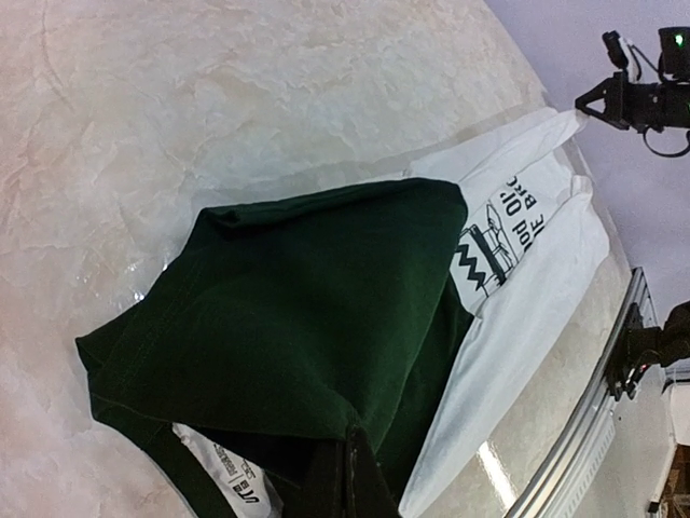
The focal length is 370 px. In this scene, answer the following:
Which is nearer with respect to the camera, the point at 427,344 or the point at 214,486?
the point at 214,486

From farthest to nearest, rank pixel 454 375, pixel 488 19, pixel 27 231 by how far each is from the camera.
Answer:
pixel 488 19 > pixel 454 375 > pixel 27 231

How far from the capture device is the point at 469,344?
0.970 feet

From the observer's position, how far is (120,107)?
22.2 cm

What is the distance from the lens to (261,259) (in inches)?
7.66

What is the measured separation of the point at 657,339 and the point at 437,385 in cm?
43.4

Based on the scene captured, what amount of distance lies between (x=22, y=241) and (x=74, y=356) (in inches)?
3.26

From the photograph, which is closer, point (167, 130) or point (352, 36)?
point (167, 130)

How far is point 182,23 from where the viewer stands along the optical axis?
0.259 metres

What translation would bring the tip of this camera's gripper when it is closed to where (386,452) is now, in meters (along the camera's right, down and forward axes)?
(0.033, 0.098, 0.155)

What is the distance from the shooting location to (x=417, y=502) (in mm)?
228

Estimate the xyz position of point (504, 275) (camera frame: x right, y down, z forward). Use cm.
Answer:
(16.7, 2.3, 35.5)

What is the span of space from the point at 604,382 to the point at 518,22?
66.7 cm

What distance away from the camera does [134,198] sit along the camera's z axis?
21.6 centimetres

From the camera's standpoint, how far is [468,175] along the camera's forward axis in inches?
14.06

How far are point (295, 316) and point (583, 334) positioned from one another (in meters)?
0.446

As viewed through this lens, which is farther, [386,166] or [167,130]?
[386,166]

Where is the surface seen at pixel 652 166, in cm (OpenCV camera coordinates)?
(56.7, -15.8, 49.2)

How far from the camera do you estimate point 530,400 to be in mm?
341

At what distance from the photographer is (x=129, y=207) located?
0.700 ft

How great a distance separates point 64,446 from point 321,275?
0.637 feet

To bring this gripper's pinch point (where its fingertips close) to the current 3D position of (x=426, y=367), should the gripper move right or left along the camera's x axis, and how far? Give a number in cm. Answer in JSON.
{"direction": "right", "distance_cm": 6.8}

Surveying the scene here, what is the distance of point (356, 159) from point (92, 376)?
0.841 ft

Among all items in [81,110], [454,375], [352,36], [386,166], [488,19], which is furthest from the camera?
[488,19]

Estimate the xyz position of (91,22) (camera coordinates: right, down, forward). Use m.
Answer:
(-0.215, -0.198, 0.219)

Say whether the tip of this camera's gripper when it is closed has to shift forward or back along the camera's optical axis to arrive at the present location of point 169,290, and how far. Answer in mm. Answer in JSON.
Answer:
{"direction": "forward", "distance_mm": 95}

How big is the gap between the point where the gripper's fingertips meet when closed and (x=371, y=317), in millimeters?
65
